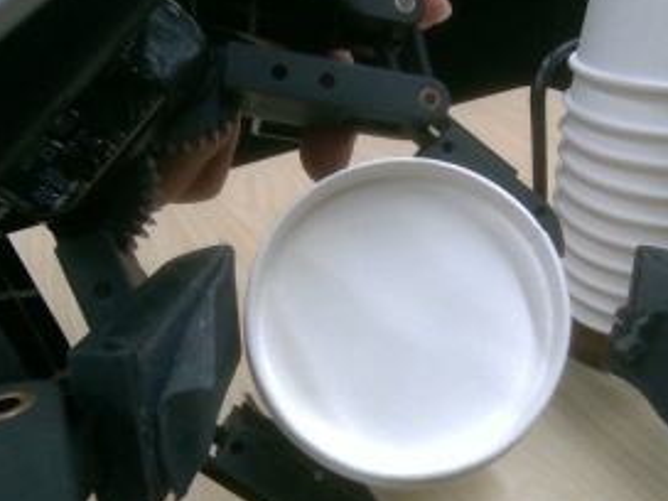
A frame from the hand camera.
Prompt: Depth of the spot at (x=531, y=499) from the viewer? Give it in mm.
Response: 196 mm

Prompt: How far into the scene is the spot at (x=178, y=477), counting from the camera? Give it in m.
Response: 0.08 m

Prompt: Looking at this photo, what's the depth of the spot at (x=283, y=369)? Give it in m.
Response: 0.10 m

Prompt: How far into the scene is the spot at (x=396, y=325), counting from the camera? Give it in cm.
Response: 10 cm

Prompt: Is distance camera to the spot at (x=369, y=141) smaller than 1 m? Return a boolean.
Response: true

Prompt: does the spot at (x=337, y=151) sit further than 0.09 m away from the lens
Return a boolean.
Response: true

